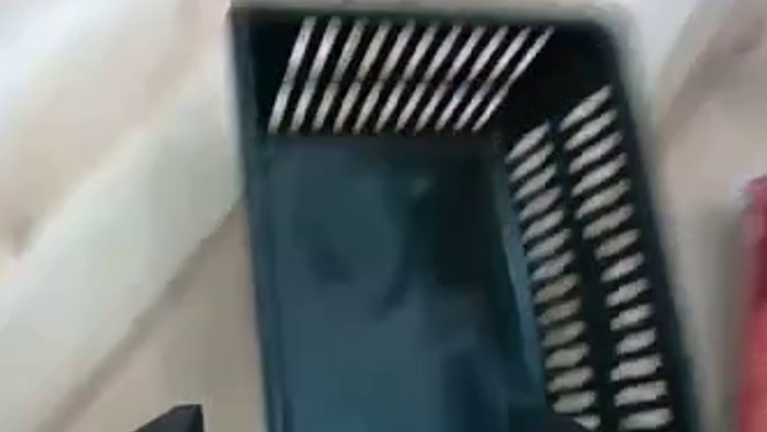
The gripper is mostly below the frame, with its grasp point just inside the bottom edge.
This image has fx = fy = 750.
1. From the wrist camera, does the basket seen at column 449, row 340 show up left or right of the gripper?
right
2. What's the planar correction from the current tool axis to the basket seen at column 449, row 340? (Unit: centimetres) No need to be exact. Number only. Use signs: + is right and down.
(4, 4)
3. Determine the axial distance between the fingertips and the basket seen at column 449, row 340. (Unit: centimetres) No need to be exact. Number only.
12
